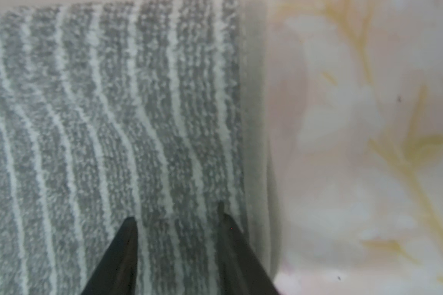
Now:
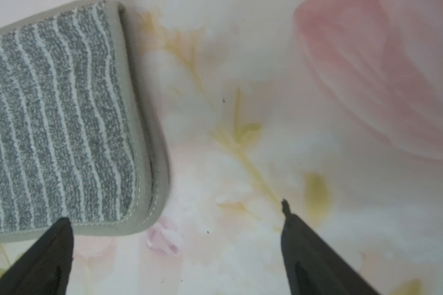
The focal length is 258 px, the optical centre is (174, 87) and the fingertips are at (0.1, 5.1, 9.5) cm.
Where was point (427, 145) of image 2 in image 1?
out of view
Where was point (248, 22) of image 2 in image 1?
out of view
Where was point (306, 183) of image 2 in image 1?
out of view
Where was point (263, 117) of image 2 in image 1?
out of view
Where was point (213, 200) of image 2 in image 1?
[355, 236]
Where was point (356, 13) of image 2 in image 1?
out of view
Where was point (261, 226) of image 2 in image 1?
[419, 274]
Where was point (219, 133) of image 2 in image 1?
[384, 143]
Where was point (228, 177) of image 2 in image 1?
[383, 205]
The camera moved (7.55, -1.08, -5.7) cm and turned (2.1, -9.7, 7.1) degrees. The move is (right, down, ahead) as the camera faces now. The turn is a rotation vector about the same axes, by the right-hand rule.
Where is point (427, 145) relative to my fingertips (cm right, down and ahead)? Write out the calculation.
Same point in image 1: out of view, so can't triangulate
Estimated depth ≈ 11.8 cm
Right of the camera ≈ 11.6 cm
Down from the camera ≈ 2.5 cm
Offset = (right, down, depth) - fingertips = (11.6, 2.5, 11.8) - (0.1, 5.1, 9.5) = (11.5, -2.6, 2.3) cm
Would the fingertips close on that exact spot? no
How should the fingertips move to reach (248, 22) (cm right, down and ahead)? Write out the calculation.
Same point in image 1: out of view, so can't triangulate
Estimated depth ≈ 13.5 cm
Right of the camera ≈ 3.9 cm
Down from the camera ≈ -3.2 cm
Offset = (right, down, depth) - fingertips = (3.9, -3.2, 13.5) - (0.1, 5.1, 9.5) = (3.8, -8.3, 4.0) cm
Would the fingertips close on that exact spot? no
